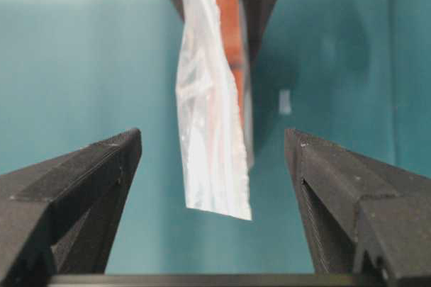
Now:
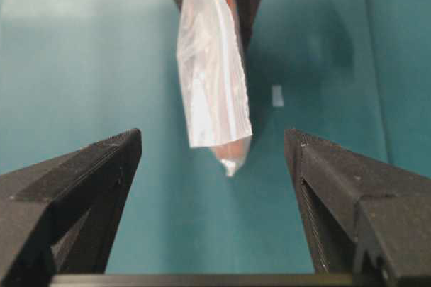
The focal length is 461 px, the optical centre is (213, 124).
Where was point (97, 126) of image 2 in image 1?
[94, 125]
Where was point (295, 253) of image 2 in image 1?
[292, 266]
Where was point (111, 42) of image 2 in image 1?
[109, 32]
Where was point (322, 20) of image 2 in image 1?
[339, 17]
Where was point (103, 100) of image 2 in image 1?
[101, 96]
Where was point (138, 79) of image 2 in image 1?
[138, 75]
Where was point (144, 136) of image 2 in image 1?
[143, 136]
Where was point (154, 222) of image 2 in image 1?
[151, 228]
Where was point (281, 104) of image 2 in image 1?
[289, 110]
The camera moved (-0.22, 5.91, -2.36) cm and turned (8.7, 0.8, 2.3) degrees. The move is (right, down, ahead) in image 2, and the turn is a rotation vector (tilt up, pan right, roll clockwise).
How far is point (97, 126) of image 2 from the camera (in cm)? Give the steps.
Match in image 1: (94, 125)
Lens distortion: small
With the camera's turn undone = (94, 125) rotated by (-8.7, -0.8, -2.3) degrees = (87, 201)
Shift in y = 201 - 126 = 75 px
Pixels from centre = 201 - 124 = 77 px
Depth = (focal length · move down - pixels from centre · move ahead) / shift = (461 · 5.91 - 77 · (-2.36)) / 75 = (2724.51 - (-181.72)) / 75 = 2906.23 / 75 = 38.7 cm
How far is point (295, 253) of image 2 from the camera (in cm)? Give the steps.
Match in image 1: (292, 266)
Lens distortion: small
With the camera's turn undone = (292, 266) rotated by (-8.7, -0.8, -2.3) degrees = (297, 343)
Shift in y = 343 - 253 = 90 px
Pixels from centre = 343 - 124 = 219 px
Depth = (focal length · move down - pixels from centre · move ahead) / shift = (461 · 5.91 - 219 · (-2.36)) / 90 = (2724.51 - (-516.84)) / 90 = 3241.35 / 90 = 36.0 cm
